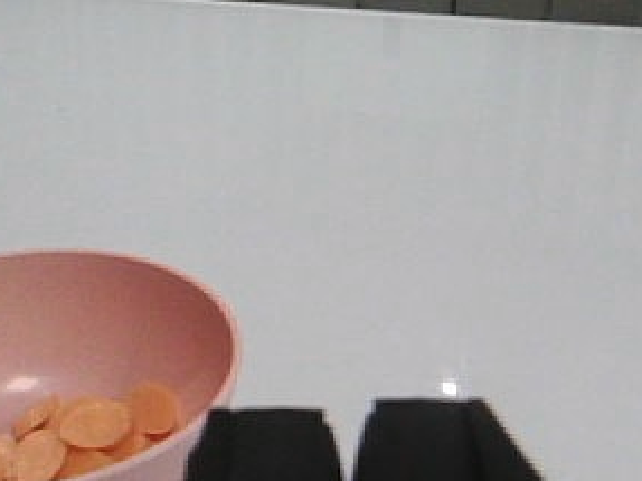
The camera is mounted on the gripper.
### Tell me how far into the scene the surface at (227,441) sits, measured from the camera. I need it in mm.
111 millimeters

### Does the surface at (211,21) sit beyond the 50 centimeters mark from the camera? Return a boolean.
True

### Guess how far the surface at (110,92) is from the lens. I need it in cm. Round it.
71 centimeters

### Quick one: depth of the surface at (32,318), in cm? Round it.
40 centimeters

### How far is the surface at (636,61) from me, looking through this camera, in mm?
783 millimeters

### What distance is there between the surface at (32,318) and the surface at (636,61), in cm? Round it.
53 centimeters

